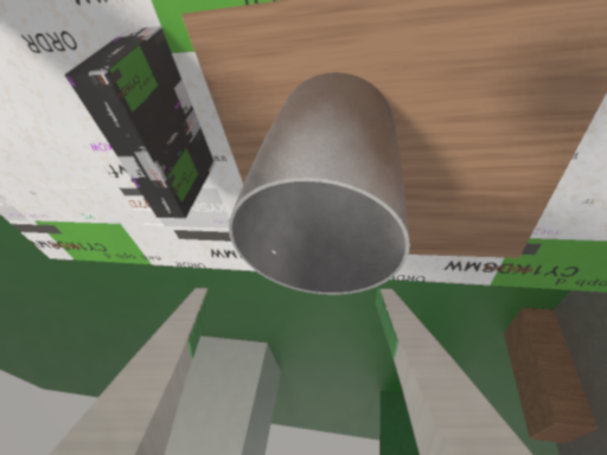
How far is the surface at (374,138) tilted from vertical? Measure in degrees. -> 2
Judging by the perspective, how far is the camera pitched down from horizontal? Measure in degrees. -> 41
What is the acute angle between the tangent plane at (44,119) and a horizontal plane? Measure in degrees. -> 0
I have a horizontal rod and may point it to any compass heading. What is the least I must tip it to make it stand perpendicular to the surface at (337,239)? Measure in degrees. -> 2
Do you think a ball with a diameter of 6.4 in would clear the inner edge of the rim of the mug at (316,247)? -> No.
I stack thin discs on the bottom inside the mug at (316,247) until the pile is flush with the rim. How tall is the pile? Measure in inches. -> 4.2
